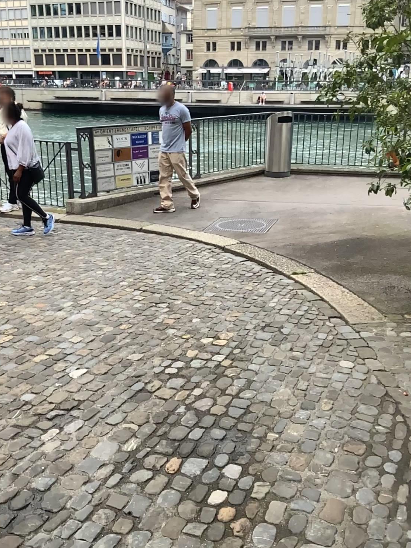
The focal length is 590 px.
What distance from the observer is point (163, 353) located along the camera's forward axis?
382cm

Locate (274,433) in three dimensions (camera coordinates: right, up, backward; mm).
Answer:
(341, -787, -2893)

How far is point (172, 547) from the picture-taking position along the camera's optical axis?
2122 mm

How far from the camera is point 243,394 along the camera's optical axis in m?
3.28

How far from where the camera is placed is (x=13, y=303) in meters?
4.76

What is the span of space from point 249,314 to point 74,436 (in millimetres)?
2015

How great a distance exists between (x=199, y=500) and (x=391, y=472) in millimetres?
871

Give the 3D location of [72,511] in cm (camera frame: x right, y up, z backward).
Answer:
(-53, -94, -231)

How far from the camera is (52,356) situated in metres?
3.76

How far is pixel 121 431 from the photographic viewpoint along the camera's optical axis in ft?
9.49

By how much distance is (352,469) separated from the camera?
8.56 ft

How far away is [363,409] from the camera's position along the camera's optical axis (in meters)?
3.16

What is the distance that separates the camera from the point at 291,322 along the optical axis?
14.4ft

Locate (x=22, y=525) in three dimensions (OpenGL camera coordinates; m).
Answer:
(-0.70, -0.96, -2.22)

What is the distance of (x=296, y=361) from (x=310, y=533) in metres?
1.60
